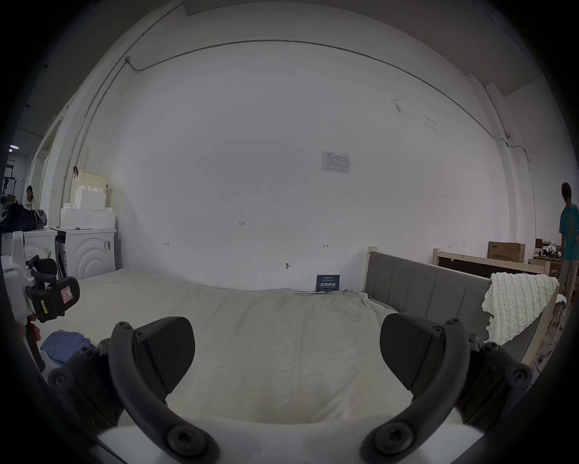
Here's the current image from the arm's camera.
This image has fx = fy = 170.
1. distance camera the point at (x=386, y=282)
approximately 85.9 cm
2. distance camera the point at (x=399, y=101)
approximately 123.9 cm
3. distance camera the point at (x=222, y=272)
approximately 117.4 cm
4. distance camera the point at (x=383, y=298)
approximately 85.5 cm
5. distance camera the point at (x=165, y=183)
approximately 113.8 cm
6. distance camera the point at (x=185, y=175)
approximately 114.7 cm
